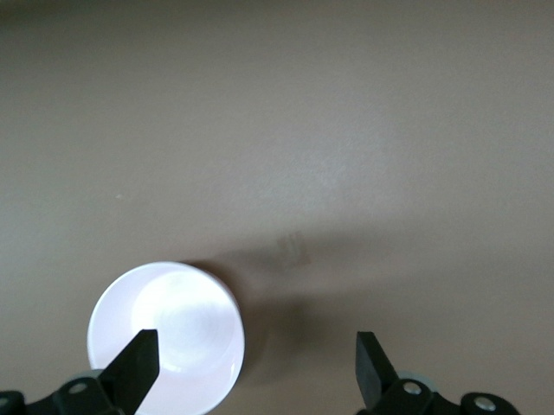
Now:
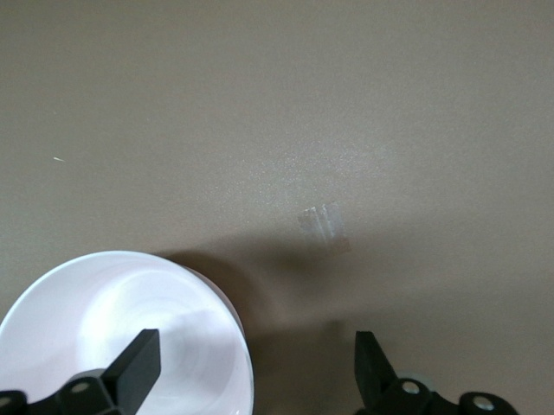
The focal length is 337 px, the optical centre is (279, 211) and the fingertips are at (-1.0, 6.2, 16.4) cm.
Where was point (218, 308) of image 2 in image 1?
[223, 295]
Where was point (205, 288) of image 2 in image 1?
[215, 283]
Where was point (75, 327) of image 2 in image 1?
[132, 313]
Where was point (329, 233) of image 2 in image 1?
[296, 252]
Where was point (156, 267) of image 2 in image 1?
[183, 270]
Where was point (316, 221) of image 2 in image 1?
[288, 244]
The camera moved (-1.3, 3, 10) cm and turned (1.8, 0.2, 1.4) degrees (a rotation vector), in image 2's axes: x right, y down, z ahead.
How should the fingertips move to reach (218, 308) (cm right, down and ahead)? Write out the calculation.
Same point in image 1: (223, 295)
Lens distortion: small
Without the rotation = (223, 295) rotated by (-1.8, -0.2, -1.4) degrees = (224, 308)
Disparity in x = 224 − 218 = 6 px, too small to triangulate
Estimated depth ≈ 18.4 cm
Right of the camera = (x − centre x) × depth ÷ focal length = (218 − 279) × 18.4 ÷ 337 = -3.3 cm
Down from the camera = (y − centre y) × depth ÷ focal length = (308 − 211) × 18.4 ÷ 337 = 5.3 cm
From the fingertips = (right, down, depth) − fingertips = (-3.3, 5.3, 18.4) − (-1.0, 6.2, 16.4) = (-2.3, -0.9, 2.0) cm
Is that point where the fingertips would close? no
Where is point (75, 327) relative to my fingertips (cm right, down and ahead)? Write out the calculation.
Same point in image 1: (132, 313)
Lens distortion: small
Without the rotation = (132, 313) rotated by (-1.8, -0.2, -1.4) degrees = (132, 328)
Disparity in x = 132 − 75 = 57 px
Pixels from centre = 132 − 279 = -147 px
Depth = (focal length × move right − pixels from centre × move ahead) ÷ disparity = (337 × (-1.3) − (-147) × 10) ÷ 57 = (-438.1 − (-1470)) ÷ 57 = 1031.9 ÷ 57 = 18.1 cm
Right of the camera ≈ -11.1 cm
Down from the camera ≈ 6.3 cm
From the fingertips = (right, down, depth) − fingertips = (-11.1, 6.3, 18.1) − (-1.0, 6.2, 16.4) = (-10.1, 0.1, 1.7) cm
Is that point where the fingertips would close? no
